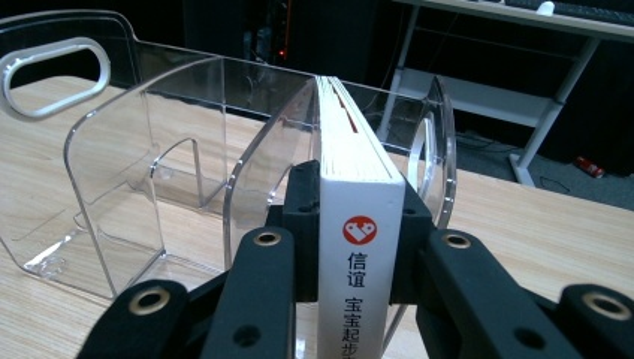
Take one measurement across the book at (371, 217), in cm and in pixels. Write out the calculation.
Actual size ≈ 1.8 cm
Endpoints: (319, 217), (401, 217)
Size in pixels = 401 − 319 = 82 px
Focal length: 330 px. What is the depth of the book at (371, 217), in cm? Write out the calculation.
Depth = focal length × actual size / size in pixels = 330 × 1.8 / 82 = 7.2 cm
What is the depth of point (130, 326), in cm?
5.2
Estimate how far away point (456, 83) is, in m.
1.59
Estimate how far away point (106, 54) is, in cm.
23.8
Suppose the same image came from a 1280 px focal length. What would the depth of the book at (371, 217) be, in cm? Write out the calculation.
Depth = focal length × actual size / size in pixels = 1280 × 1.8 / 82 = 28.1 cm
